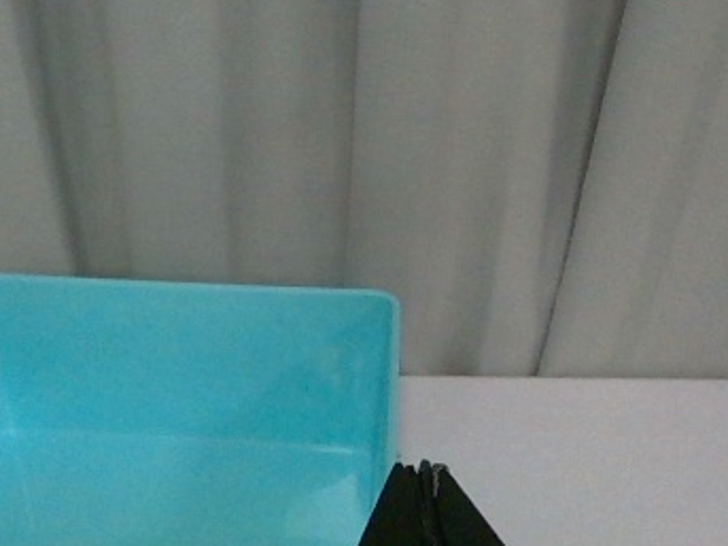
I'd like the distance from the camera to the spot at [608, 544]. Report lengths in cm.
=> About 43.8 cm.
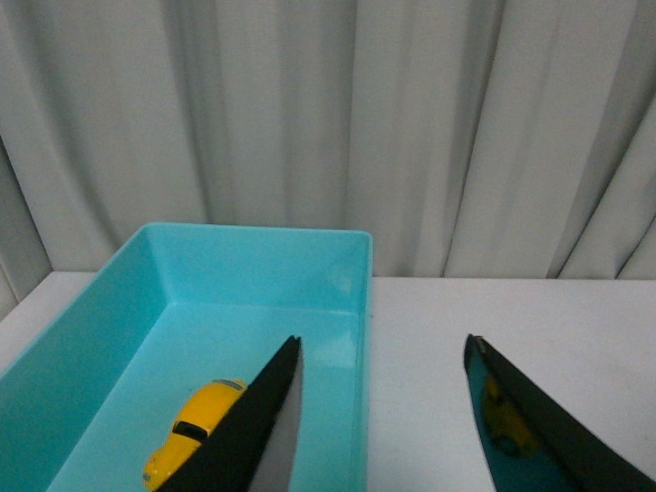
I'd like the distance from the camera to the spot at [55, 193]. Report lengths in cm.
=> About 50.8 cm.
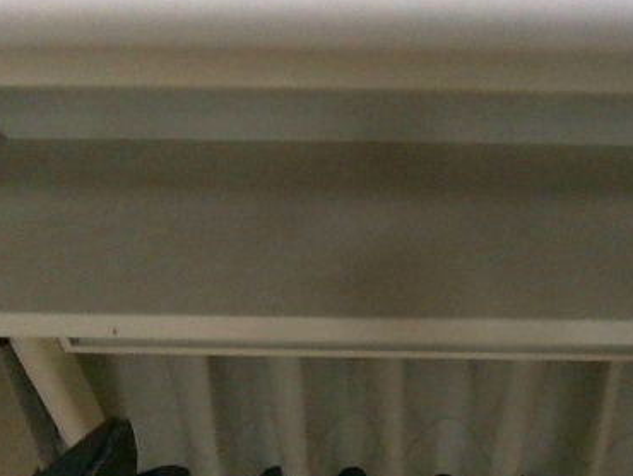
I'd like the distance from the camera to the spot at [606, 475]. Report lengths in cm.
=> About 82.7 cm.
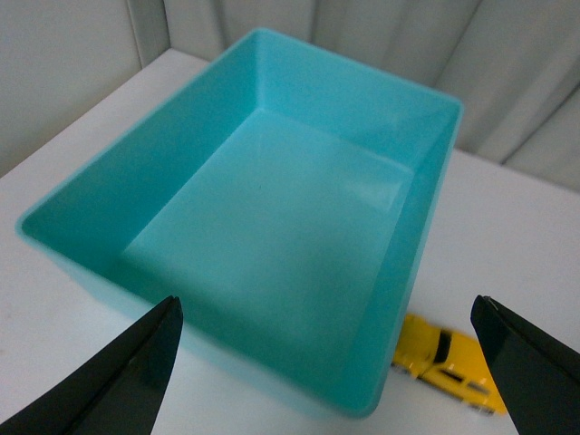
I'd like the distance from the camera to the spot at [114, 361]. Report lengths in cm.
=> About 7.3 cm.
